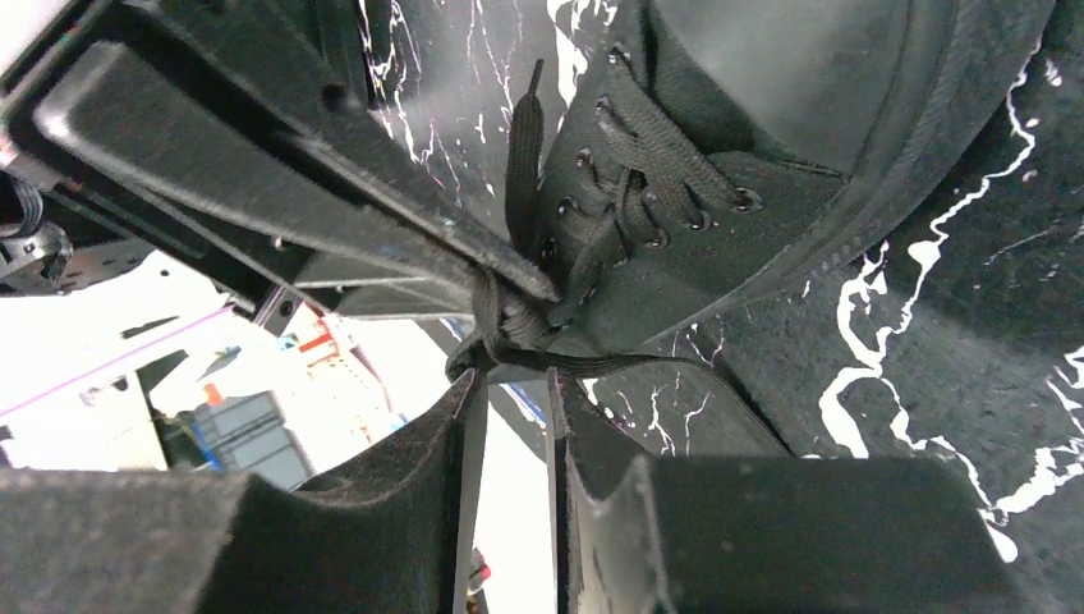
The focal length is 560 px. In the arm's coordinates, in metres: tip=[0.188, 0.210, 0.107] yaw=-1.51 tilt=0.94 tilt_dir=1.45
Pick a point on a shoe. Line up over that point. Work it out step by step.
Shoe: pixel (774, 120)
Where the gripper would land: (654, 301)
Gap right in the image ≈ 0.024 m
Gap up in the image ≈ 0.067 m
Image right, in the arm's axes = (cos(yaw), sin(yaw)) = (cos(-1.51), sin(-1.51)) = (0.061, -0.998)
Image up, in the arm's axes = (-sin(yaw), cos(yaw)) = (0.998, 0.061)
Move = gap right × image right + gap up × image up = 0.024 × (0.061, -0.998) + 0.067 × (0.998, 0.061) = (0.068, -0.020) m
New position = tip + move = (0.188, 0.210) + (0.068, -0.020) = (0.256, 0.190) m
Length of the move = √(0.068² + (-0.020)²) = 0.071 m
Lined up before moving (within 0.02 m)? 0.071 ≥ 0.02, so no
